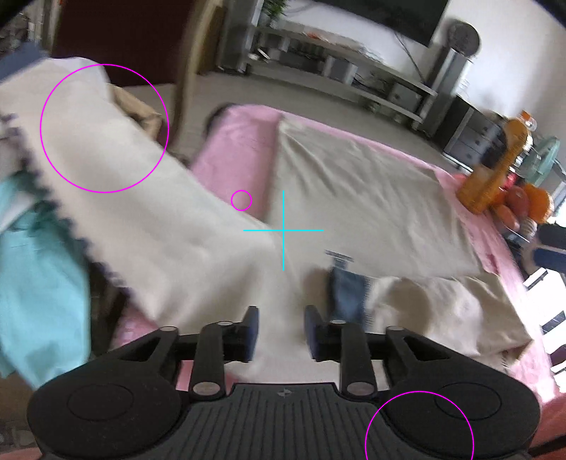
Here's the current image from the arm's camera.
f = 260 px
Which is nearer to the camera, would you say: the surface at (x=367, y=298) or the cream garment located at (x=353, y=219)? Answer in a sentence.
Pretty sure it's the surface at (x=367, y=298).
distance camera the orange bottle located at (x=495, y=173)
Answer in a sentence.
It's about 42.8cm away.
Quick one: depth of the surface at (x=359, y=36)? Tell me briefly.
About 162.8cm.
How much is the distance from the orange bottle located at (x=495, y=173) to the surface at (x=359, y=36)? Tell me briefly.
About 203.8cm, straight-line.
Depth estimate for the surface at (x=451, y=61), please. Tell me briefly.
Somewhere near 150.8cm.
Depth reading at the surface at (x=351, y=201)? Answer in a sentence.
I'd estimate 37.5cm.
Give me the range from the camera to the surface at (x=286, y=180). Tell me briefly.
Estimated at 36.2cm.
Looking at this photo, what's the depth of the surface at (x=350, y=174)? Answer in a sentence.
It's about 42.6cm away.
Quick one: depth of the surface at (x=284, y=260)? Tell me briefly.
Maybe 27.3cm.
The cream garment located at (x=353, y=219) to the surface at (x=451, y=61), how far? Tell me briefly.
About 239.5cm apart.
